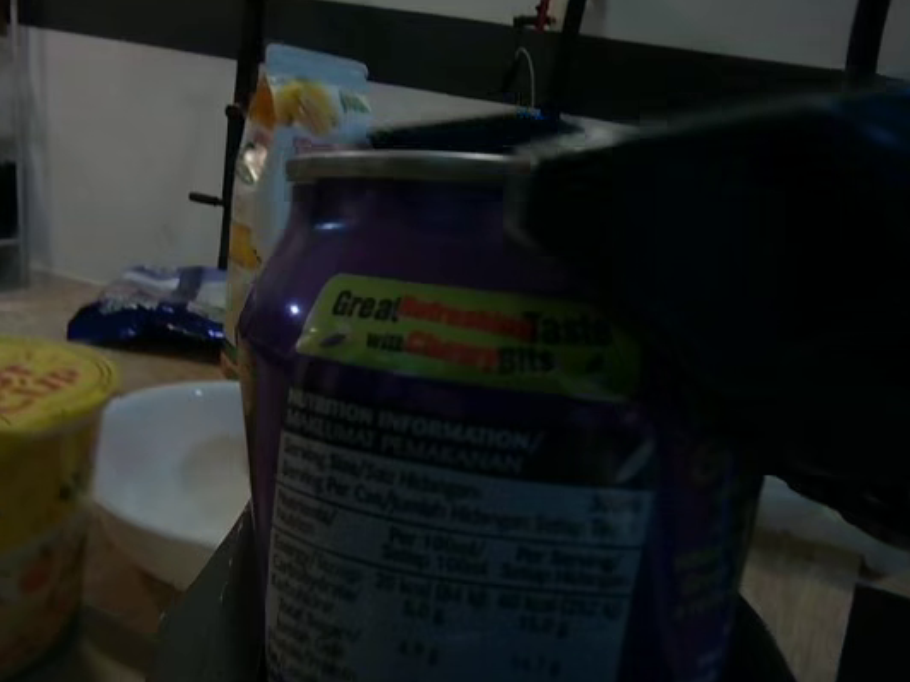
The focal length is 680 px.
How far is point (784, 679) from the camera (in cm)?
6.7
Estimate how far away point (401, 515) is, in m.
0.054
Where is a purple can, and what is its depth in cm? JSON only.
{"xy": [502, 525], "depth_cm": 5.4}
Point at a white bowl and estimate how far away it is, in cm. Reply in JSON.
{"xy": [171, 482], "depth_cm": 35.0}
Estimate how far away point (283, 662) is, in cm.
6.1
